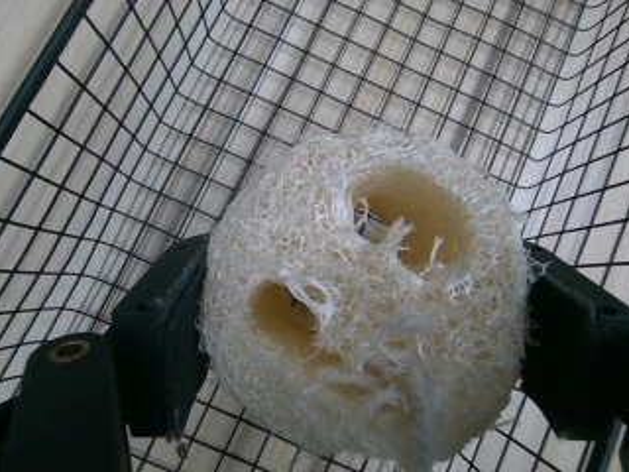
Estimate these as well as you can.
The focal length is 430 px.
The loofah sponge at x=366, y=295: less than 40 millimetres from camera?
no
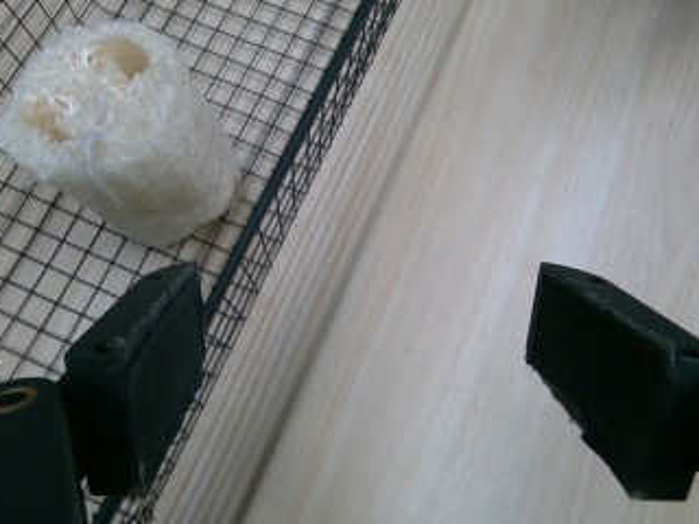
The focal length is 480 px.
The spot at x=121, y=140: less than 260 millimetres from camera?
yes
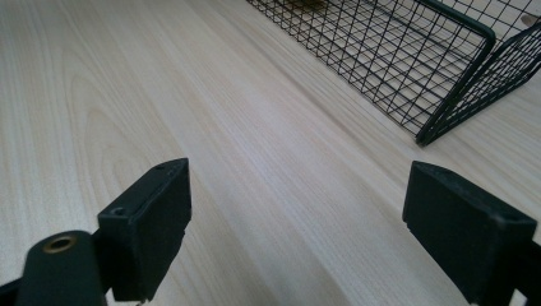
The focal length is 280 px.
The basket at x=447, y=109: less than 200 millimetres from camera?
yes
